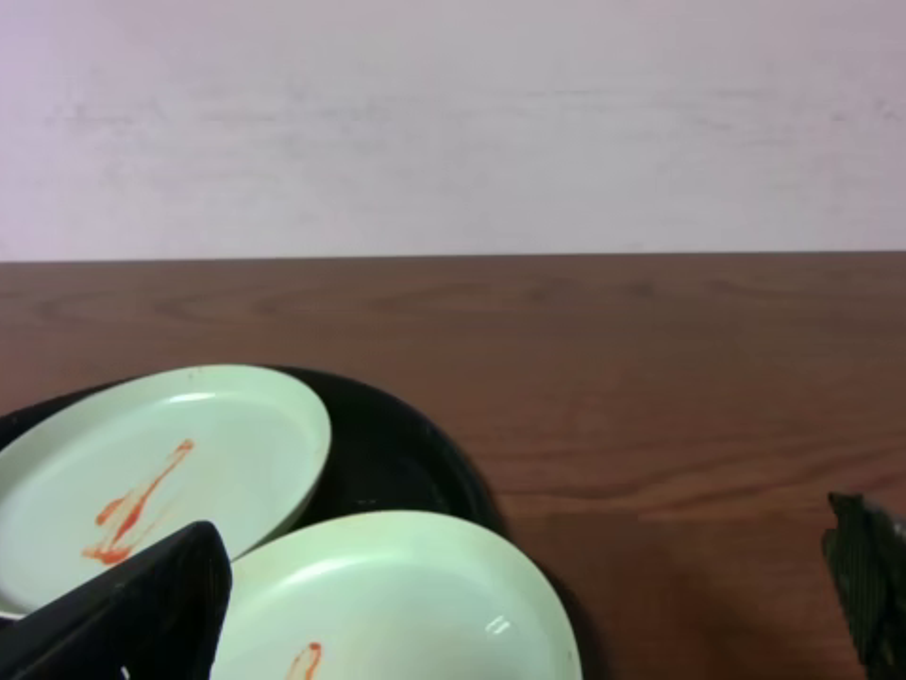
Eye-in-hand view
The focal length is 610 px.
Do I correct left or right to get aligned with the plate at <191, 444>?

From what I can see, left.

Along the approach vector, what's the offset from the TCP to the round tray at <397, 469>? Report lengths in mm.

214 mm ahead.

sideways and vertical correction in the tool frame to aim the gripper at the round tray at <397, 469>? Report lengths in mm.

It's 67 mm to the left and 142 mm down in the gripper's frame.

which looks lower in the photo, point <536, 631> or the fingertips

In the photo, point <536, 631> appears lower than the fingertips.

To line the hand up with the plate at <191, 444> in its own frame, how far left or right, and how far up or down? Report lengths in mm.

The in-plane displacement from the gripper axis to the plate at <191, 444> amounts to 193 mm to the left and 139 mm down.

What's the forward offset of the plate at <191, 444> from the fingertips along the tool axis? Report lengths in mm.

232 mm.

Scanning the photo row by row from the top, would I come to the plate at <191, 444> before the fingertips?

Yes.

